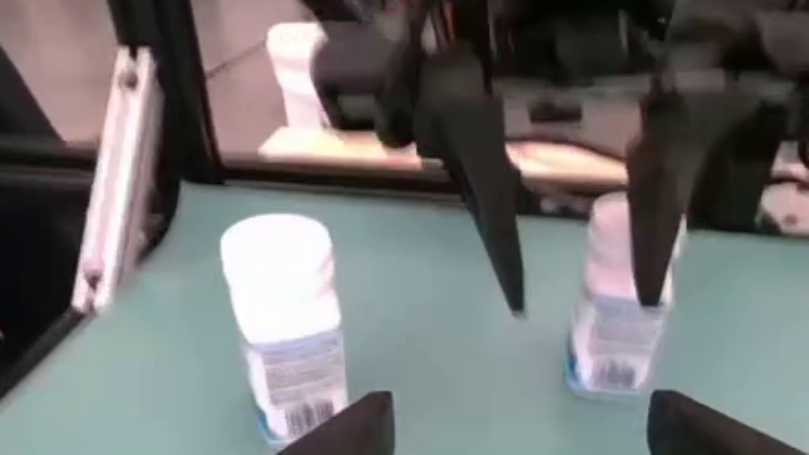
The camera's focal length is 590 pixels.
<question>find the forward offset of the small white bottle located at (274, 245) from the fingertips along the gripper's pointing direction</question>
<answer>11.1 centimetres</answer>
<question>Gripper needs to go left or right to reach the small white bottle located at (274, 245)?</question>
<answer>left</answer>
